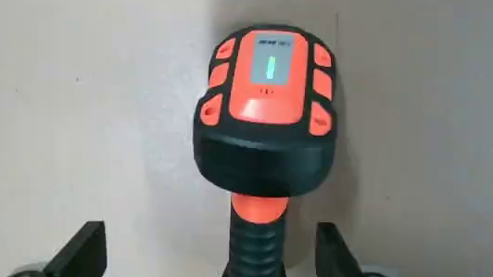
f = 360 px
To line the tool tip up with the black scanner at pixel (265, 118), do you move up or down in the image?
A. down B. up
B. up
I want to know how far the black scanner at pixel (265, 118) is from the camera.
A. 0.312 metres B. 0.157 metres
B. 0.157 metres
How far should the hand move laterally to line up with the black scanner at pixel (265, 118)?
A. 0.023 metres right B. 0.023 metres left
A. 0.023 metres right
